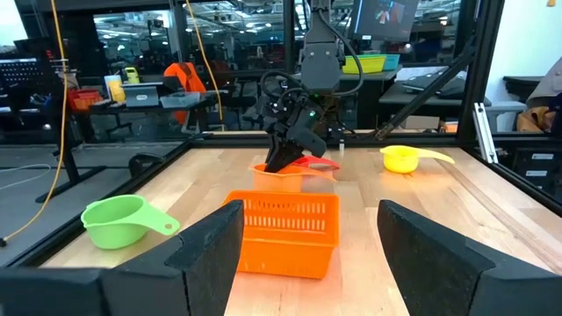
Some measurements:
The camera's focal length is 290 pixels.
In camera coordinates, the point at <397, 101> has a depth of 102.8 cm.
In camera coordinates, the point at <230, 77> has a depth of 334.1 cm.
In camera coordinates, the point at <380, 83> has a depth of 102.9 cm.
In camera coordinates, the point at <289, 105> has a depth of 46.7 cm.
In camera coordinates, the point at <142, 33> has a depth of 339.1 cm.
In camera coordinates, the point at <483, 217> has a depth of 42.6 cm.
